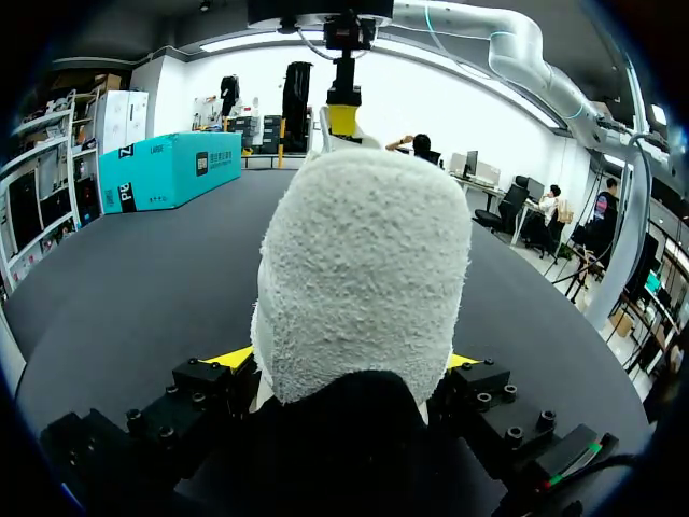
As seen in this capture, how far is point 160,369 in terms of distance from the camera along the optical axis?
9.8 centimetres

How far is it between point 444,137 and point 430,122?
1.048ft

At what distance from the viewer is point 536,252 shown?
2950mm

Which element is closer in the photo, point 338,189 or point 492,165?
point 338,189

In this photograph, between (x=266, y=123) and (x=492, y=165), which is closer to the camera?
(x=266, y=123)

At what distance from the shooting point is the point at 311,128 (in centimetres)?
254.1

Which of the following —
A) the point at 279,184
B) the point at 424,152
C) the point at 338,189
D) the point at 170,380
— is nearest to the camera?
the point at 338,189

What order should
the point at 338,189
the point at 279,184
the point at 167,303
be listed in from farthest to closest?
the point at 279,184
the point at 167,303
the point at 338,189

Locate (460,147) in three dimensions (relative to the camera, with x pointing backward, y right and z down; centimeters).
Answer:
(-284.4, 182.4, -181.7)

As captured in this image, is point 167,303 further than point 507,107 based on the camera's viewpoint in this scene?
No

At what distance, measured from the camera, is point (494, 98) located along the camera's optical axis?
2.377 m

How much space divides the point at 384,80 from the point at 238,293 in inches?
134.58

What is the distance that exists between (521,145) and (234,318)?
4.754 m

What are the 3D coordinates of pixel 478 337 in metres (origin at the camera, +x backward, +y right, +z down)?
(-0.160, 0.115, 0.062)

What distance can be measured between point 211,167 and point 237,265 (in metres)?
0.432

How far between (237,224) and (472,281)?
329 millimetres

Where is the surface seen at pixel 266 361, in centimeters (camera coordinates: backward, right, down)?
(-6.2, -2.3, 2.9)

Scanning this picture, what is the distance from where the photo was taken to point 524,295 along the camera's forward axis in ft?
0.741

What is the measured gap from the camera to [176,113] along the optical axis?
2.152 meters

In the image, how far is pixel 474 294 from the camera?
0.715ft

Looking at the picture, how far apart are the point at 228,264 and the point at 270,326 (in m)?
0.186

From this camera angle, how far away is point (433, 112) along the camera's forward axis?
8.458ft

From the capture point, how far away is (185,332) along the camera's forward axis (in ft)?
0.428
